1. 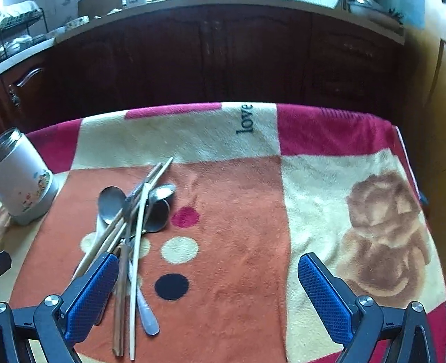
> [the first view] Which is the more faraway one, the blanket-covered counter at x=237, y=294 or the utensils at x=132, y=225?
utensils
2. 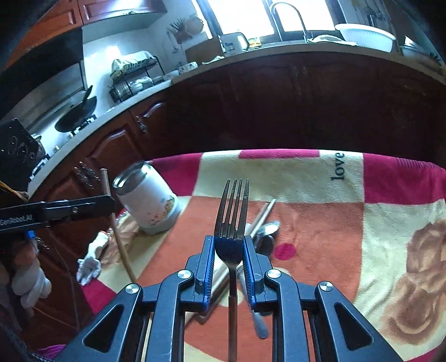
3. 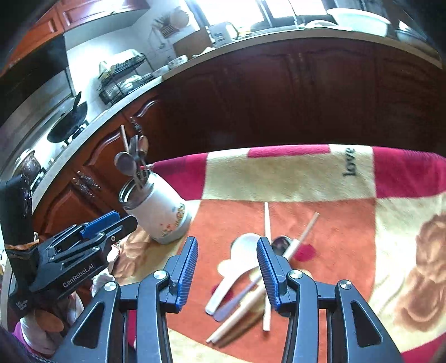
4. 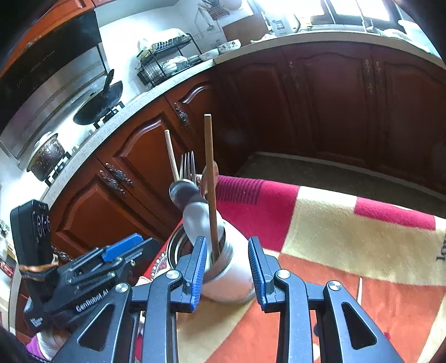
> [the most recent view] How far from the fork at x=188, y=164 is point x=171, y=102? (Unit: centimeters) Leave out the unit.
66.2
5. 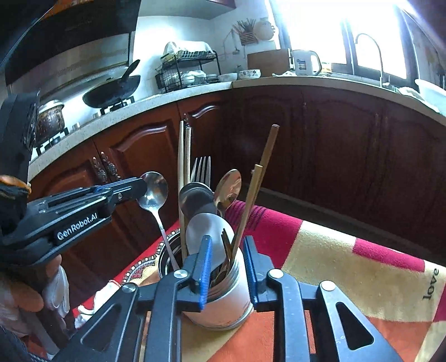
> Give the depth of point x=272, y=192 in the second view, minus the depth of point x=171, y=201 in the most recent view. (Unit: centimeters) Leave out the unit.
-53.3
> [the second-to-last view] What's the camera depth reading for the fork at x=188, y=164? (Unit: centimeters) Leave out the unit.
20.1
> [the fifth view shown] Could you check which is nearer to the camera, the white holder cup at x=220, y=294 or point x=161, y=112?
white holder cup at x=220, y=294
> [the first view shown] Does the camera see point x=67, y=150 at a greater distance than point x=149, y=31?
No
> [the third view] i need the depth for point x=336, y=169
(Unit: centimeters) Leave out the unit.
24.7
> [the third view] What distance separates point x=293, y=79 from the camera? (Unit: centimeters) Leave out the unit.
65.5
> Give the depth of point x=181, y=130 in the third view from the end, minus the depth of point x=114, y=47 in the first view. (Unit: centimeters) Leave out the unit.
37.2
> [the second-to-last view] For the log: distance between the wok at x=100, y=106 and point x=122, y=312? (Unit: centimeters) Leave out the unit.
89.7
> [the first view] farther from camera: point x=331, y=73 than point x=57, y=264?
Yes
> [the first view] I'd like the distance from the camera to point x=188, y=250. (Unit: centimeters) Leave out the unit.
21.4
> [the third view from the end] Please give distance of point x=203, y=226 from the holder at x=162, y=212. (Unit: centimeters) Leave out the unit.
8.6
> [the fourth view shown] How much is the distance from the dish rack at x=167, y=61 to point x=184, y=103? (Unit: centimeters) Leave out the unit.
54.7
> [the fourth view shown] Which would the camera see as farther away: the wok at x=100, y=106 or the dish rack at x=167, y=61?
dish rack
